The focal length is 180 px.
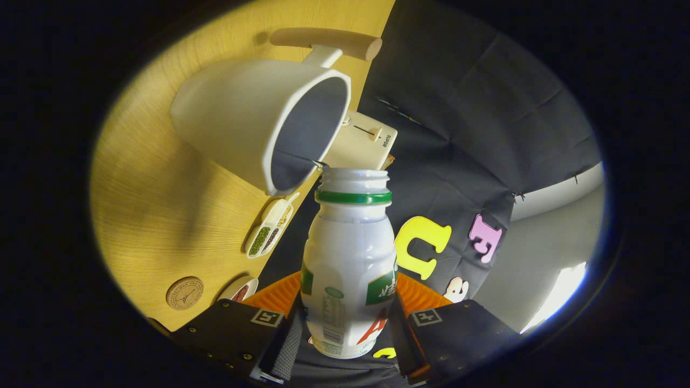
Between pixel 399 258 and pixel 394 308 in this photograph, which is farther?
pixel 399 258

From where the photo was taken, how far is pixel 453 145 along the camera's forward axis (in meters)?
0.90

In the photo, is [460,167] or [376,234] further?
[460,167]

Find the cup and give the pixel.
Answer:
(259,121)

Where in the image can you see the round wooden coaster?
(184, 292)

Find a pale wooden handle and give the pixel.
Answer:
(326, 40)

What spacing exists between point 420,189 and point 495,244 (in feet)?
2.42

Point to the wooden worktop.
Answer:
[156,205]

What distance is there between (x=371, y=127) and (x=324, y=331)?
43.9cm

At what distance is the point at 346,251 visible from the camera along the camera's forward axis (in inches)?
3.18

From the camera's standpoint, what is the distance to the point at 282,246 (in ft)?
2.16

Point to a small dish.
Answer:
(241, 289)

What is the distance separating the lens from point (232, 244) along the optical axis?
31.0cm

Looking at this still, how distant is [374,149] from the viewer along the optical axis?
1.262 feet

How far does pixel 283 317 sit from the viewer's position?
0.07 metres

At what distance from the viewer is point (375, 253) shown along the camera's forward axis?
0.08 m

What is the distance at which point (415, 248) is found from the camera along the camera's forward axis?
0.74m

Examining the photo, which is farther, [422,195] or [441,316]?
[422,195]

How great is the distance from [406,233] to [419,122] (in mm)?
723

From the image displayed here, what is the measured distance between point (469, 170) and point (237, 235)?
1159 mm

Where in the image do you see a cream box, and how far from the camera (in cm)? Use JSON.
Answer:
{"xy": [364, 143], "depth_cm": 38.1}

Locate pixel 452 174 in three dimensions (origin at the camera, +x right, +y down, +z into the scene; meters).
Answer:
(0.569, -0.166, 0.849)

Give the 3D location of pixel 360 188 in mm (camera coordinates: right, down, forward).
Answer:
(6, -7, 83)
